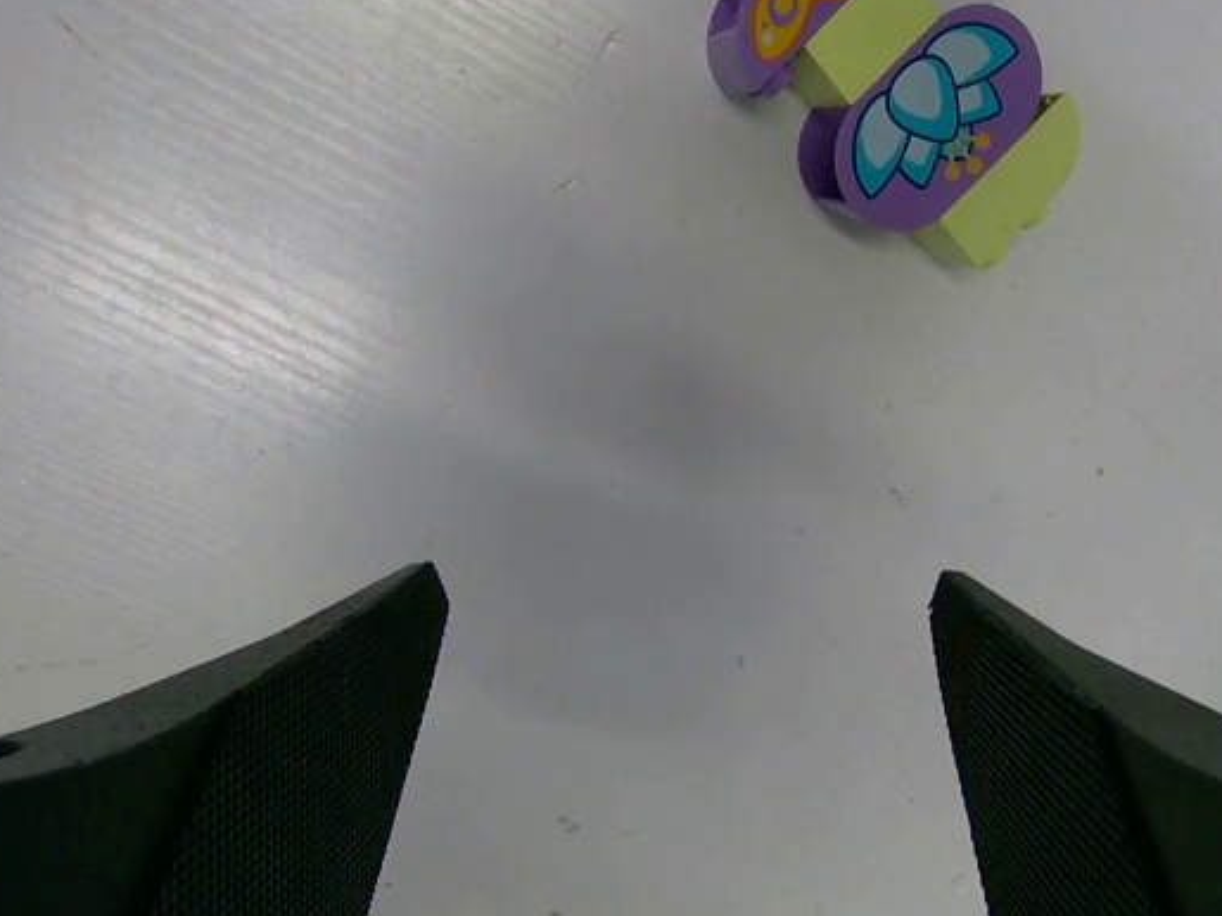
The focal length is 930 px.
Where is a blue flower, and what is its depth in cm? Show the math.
Location: (943, 91)
Edge pixels: (859, 184), (1002, 36)
Apparent size = √((1002 - 859)² + (184 - 36)²) = 206 px
Actual size ≈ 5.2 cm
Depth = focal length × actual size / apparent size = 930 × 5.2 / 206 = 23.5 cm
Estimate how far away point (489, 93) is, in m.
0.238
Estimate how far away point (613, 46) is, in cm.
24.1
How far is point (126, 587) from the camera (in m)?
0.258
